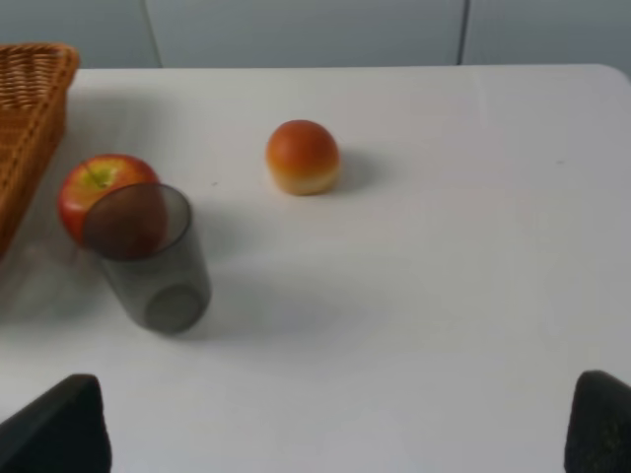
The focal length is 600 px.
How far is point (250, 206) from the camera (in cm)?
52.0
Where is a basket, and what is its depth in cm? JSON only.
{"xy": [35, 71], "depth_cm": 60.6}
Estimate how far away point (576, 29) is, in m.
0.722
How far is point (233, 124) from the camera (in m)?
0.598
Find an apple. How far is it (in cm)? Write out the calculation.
Pixel: (102, 174)
Endpoints: (62, 220), (136, 158)
Apparent size = sqrt((136 - 62)^2 + (220 - 158)^2) = 97 px
True size ≈ 7.1 cm
Depth = focal length * true size / apparent size = 600 * 7.1 / 97 = 43.9 cm
